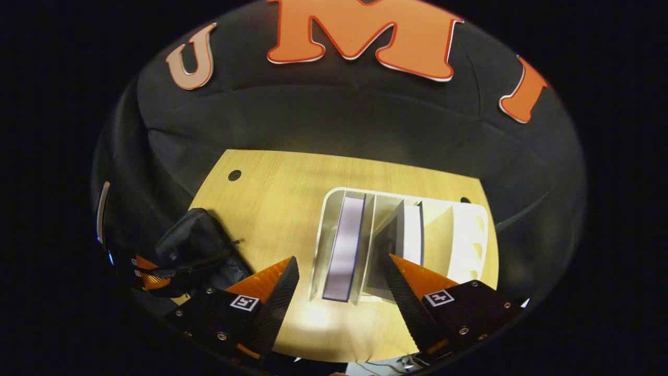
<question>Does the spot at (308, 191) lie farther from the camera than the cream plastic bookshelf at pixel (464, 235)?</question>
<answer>yes</answer>
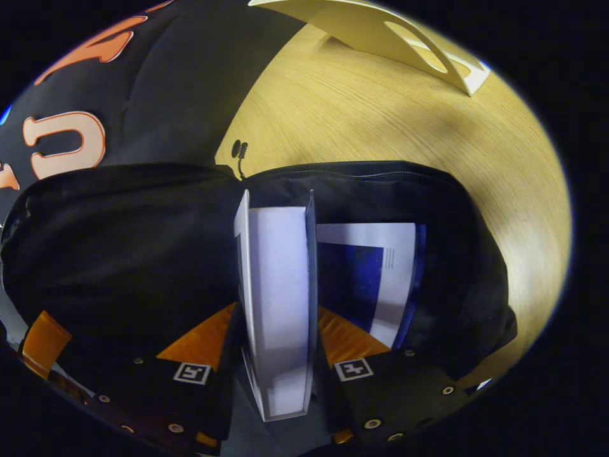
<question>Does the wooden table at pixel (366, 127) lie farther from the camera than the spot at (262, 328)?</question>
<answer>yes</answer>
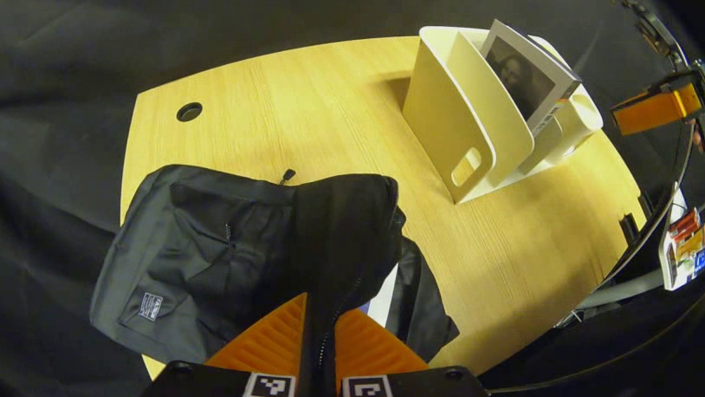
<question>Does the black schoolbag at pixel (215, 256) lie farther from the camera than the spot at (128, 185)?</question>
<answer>no</answer>
